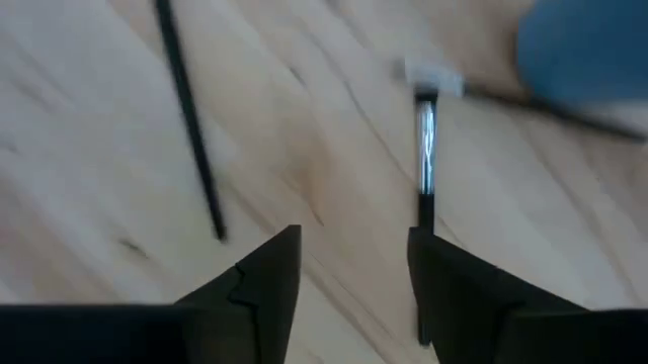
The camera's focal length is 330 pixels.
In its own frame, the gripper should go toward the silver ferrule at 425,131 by 4.1 cm right and 2.2 cm up.
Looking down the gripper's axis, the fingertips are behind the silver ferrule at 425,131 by 6.9 cm.
